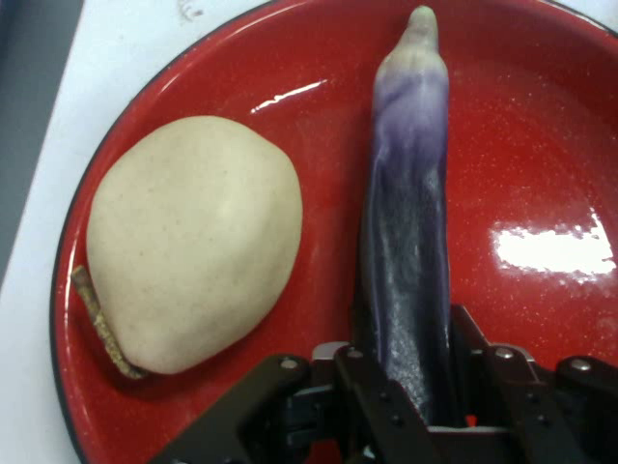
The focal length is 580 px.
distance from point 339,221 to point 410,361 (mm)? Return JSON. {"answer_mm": 86}
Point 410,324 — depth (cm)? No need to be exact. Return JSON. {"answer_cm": 18}
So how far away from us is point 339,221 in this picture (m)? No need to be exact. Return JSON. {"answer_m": 0.24}
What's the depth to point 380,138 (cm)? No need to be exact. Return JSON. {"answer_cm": 20}
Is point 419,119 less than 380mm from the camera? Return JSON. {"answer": true}
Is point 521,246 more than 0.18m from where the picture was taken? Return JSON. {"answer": true}
